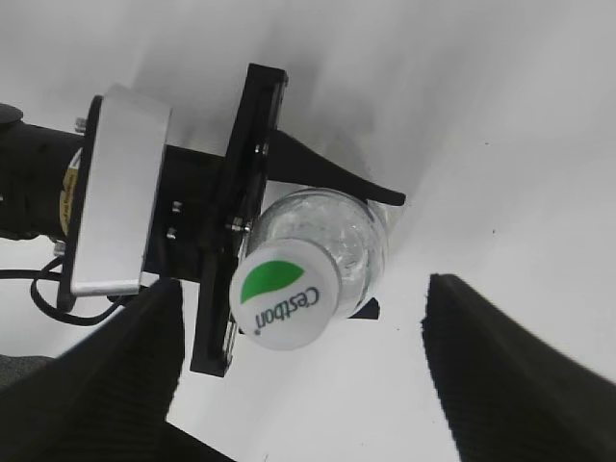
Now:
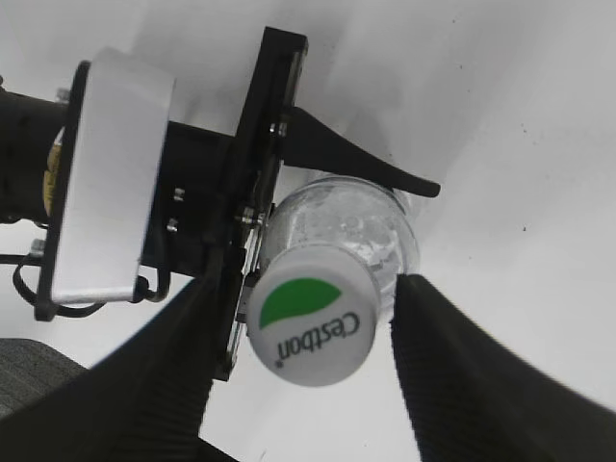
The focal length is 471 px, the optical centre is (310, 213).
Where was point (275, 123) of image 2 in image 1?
[260, 145]
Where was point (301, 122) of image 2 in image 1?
[281, 143]
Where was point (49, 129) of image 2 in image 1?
[64, 155]
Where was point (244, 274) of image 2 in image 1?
hidden
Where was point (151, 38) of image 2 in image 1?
[151, 74]
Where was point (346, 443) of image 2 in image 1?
[338, 442]
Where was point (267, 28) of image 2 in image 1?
[251, 64]
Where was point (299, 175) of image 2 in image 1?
[284, 191]
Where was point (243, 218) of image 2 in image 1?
[233, 226]
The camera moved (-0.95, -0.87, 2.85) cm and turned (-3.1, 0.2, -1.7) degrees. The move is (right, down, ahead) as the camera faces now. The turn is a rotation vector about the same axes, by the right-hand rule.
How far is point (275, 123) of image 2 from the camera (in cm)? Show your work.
Same point in image 1: (260, 145)
Lens distortion: small
With the camera's turn undone = (260, 145) rotated by (3.1, -0.2, 1.7) degrees = (260, 117)
Parallax in x = 260 - 275 = -15 px
Pixels from centre = 260 - 310 = -50 px
Depth = (focal length * move right - pixels from centre * move ahead) / parallax = (471 * (-0.95) - (-50) * 2.85) / (-15) = (-447.45 - (-142.5)) / (-15) = -304.95 / (-15) = 20.3 cm
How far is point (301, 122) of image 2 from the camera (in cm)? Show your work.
Same point in image 1: (281, 143)
Lens distortion: small
With the camera's turn undone = (281, 143) rotated by (3.1, -0.2, 1.7) degrees = (282, 116)
Parallax in x = 282 - 301 = -19 px
Pixels from centre = 282 - 310 = -28 px
Depth = (focal length * move right - pixels from centre * move ahead) / parallax = (471 * (-0.95) - (-28) * 2.85) / (-19) = (-447.45 - (-79.8)) / (-19) = -367.65 / (-19) = 19.3 cm
